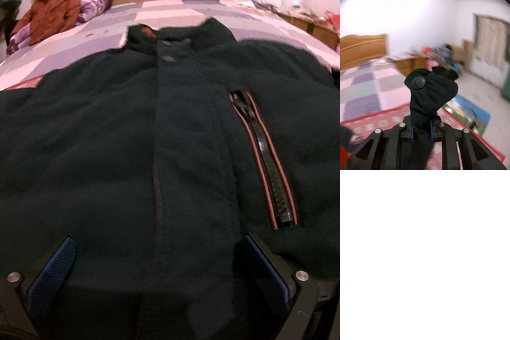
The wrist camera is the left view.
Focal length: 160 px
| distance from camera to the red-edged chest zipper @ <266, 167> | 12.9 cm. |
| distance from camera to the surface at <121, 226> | 10.9 cm. |
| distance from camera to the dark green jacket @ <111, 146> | 13.4 cm. |
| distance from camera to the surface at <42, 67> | 31.0 cm. |
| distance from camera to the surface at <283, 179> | 12.3 cm. |
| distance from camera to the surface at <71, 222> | 10.6 cm. |
